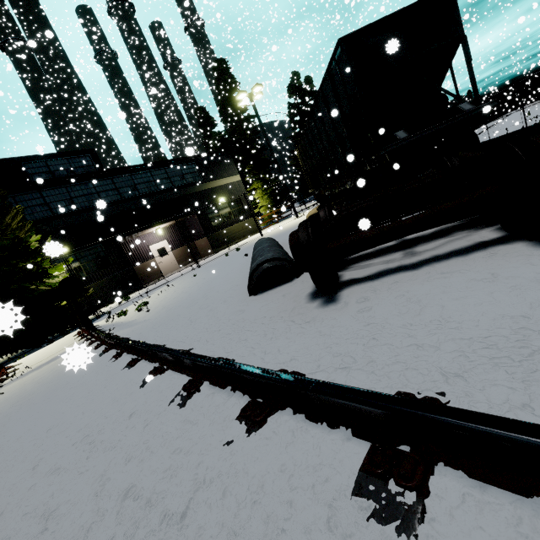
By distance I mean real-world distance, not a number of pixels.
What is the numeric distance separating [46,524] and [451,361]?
242cm

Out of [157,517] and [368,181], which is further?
[368,181]

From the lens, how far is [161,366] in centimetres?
294

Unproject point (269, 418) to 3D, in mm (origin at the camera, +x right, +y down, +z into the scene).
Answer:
(-2, 858, 1564)

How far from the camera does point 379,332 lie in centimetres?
208

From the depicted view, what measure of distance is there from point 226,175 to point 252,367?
78.4 feet

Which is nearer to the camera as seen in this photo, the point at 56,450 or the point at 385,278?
the point at 56,450

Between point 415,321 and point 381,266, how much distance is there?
1.56 m

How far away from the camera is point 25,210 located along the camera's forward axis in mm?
14445

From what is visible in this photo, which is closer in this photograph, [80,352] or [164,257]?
[80,352]

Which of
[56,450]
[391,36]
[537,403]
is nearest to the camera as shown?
[537,403]

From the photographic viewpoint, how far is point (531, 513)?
787 millimetres

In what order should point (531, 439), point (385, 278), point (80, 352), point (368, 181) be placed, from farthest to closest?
point (368, 181)
point (385, 278)
point (80, 352)
point (531, 439)

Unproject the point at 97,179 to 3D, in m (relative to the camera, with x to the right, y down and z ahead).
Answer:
(-10.75, -5.65, 16.83)

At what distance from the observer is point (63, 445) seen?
2312mm

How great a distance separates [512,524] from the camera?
2.54 ft

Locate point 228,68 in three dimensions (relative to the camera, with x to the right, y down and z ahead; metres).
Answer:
(-4.87, -23.47, 31.48)

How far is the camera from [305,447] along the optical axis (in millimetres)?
1281

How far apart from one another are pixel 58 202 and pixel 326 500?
1956cm

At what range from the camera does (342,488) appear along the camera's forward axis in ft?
3.44

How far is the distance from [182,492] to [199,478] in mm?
98

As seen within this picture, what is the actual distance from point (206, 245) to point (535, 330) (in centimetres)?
2164

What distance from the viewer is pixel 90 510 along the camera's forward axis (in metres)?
1.50
